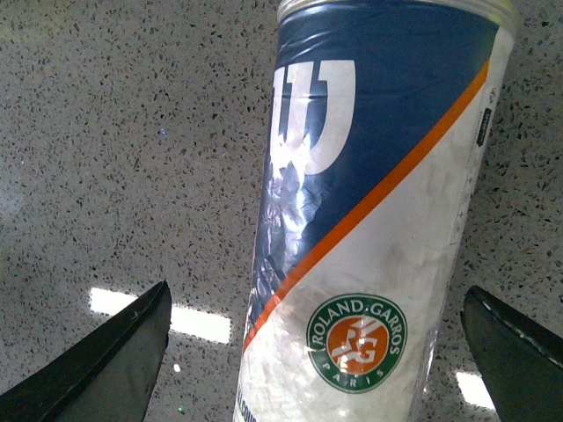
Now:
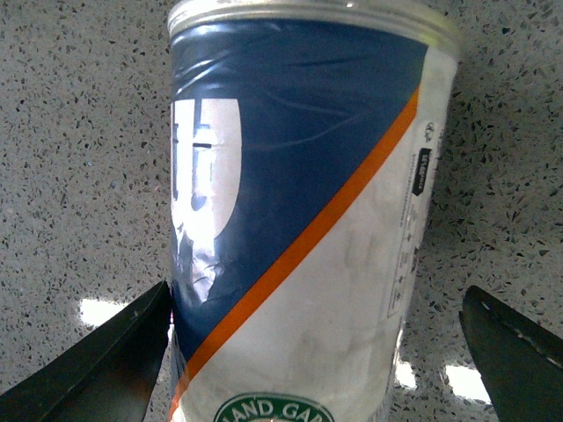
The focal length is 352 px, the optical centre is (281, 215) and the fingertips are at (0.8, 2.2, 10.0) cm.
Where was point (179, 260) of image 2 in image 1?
[282, 193]
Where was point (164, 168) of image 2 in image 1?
[231, 137]
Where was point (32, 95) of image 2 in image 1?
[115, 70]
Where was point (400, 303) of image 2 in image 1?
[458, 236]
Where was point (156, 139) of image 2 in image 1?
[226, 111]
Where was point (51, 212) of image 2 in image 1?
[124, 175]
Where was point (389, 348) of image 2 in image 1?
[447, 274]
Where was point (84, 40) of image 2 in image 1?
[167, 23]
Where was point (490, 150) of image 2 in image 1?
[525, 128]
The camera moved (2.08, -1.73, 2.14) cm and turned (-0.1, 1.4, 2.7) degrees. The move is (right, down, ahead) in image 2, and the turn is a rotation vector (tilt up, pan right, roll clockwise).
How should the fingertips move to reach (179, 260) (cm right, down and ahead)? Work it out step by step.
Match in image 1: (282, 193)
Lens distortion: small
Without the rotation = (282, 193) rotated by (0.1, -1.4, -2.7) degrees = (272, 193)
Disparity in x = 272 - 179 = 93 px
Pixels from centre = 272 - 281 = -9 px
Depth = (focal length * move right - pixels from centre * move ahead) / disparity = (352 * 2.08 - (-9) * 2.14) / 93 = (732.16 - (-19.26)) / 93 = 751.42 / 93 = 8.1 cm
Right of the camera = (x - centre x) * depth / focal length = (179 - 281) * 8.1 / 352 = -2.3 cm
Down from the camera = (y - centre y) * depth / focal length = (260 - 215) * 8.1 / 352 = 1.0 cm
From the fingertips = (right, down, depth) - fingertips = (-2.3, 1.0, 8.1) - (0.8, 2.2, 10.0) = (-3.1, -1.2, -1.9) cm
If I closed now, would that point be between the fingertips? no
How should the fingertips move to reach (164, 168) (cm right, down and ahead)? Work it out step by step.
Match in image 1: (231, 137)
Lens distortion: small
Without the rotation = (231, 137) rotated by (0.1, -1.4, -2.7) degrees = (219, 139)
Disparity in x = 219 - 164 = 55 px
Pixels from centre = 219 - 281 = -62 px
Depth = (focal length * move right - pixels from centre * move ahead) / disparity = (352 * 2.08 - (-62) * 2.14) / 55 = (732.16 - (-132.68)) / 55 = 864.84 / 55 = 15.7 cm
Right of the camera = (x - centre x) * depth / focal length = (164 - 281) * 15.7 / 352 = -5.2 cm
Down from the camera = (y - centre y) * depth / focal length = (168 - 215) * 15.7 / 352 = -2.1 cm
From the fingertips = (right, down, depth) - fingertips = (-5.2, -2.1, 15.7) - (0.8, 2.2, 10.0) = (-6.0, -4.3, 5.7) cm
If I closed now, would that point be between the fingertips? no
